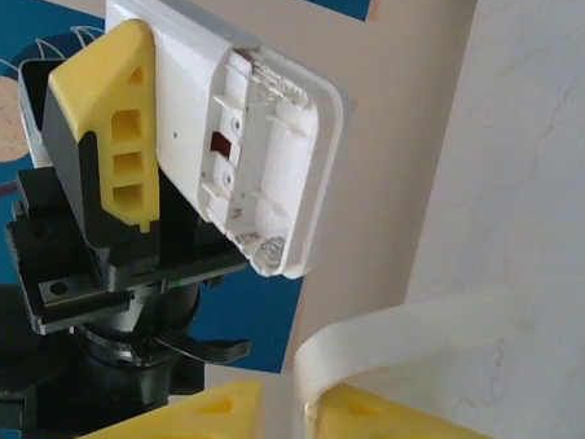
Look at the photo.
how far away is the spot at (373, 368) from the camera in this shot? 0.079 meters
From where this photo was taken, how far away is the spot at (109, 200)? 0.161 meters
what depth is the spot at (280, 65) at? 0.122 meters
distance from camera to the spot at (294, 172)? 0.116 meters
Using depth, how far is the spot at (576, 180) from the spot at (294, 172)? 0.450 meters
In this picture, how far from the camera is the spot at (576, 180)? 0.478 meters
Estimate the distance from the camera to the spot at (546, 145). 0.523 meters
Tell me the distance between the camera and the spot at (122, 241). 0.169 meters
